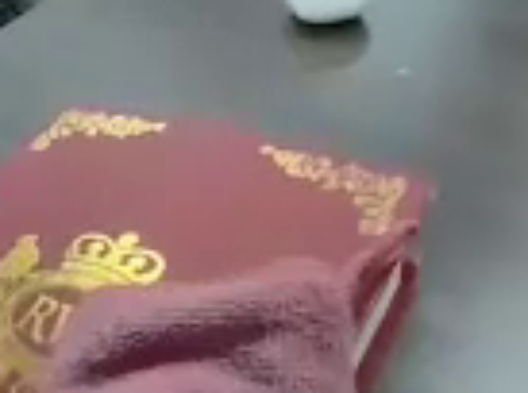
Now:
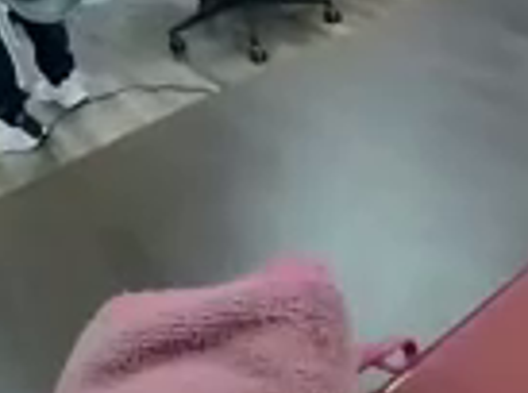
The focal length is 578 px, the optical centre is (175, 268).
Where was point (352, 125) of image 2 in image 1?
out of view
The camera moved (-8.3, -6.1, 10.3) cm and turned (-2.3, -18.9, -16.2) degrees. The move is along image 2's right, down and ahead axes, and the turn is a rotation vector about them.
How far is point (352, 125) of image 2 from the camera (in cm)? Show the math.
In image 1: out of view, so can't triangulate
Depth by eye ≈ 30.1 cm
